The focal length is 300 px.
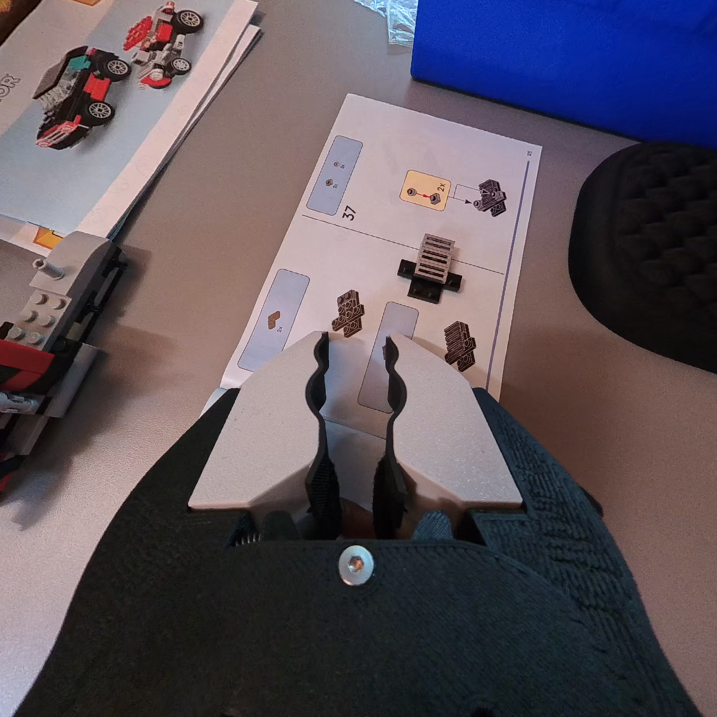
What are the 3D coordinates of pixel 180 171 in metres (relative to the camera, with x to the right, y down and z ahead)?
(-0.100, -0.105, 0.169)

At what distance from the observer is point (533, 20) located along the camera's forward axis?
15.3cm

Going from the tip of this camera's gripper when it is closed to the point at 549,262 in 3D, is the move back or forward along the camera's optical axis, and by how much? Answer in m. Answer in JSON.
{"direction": "forward", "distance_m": 0.022}

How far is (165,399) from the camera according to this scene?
5.36 inches

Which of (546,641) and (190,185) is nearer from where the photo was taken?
(546,641)

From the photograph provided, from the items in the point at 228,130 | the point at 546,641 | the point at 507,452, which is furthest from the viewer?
the point at 228,130

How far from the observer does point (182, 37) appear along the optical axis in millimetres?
192

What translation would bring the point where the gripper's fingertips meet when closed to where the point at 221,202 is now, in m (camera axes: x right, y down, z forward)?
(-0.074, -0.076, 0.021)

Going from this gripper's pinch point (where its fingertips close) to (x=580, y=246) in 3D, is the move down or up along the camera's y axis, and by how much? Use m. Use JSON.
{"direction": "up", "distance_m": 0.050}

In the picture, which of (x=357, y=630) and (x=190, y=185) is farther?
(x=190, y=185)

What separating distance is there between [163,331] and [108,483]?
0.224 feet

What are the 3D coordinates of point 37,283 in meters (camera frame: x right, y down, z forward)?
(-0.135, -0.032, 0.127)

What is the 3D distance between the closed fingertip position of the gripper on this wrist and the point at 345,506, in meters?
0.074

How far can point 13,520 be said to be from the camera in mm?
120

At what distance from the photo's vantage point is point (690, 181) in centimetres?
16.0

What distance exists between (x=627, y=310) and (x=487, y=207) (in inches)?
3.51

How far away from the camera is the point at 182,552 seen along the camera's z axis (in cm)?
5.5

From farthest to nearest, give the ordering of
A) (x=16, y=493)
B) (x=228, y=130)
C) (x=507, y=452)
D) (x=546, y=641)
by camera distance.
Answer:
(x=228, y=130) > (x=16, y=493) > (x=507, y=452) > (x=546, y=641)

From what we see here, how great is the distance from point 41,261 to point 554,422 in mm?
233

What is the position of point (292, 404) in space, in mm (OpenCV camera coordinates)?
(-19, 14, 87)

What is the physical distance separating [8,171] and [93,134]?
4.6cm

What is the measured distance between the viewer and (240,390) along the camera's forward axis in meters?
0.093

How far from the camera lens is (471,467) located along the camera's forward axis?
0.069 metres

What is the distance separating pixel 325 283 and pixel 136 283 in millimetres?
94

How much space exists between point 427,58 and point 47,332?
24.8 centimetres

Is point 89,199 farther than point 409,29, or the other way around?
point 409,29

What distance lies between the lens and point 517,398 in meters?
0.144
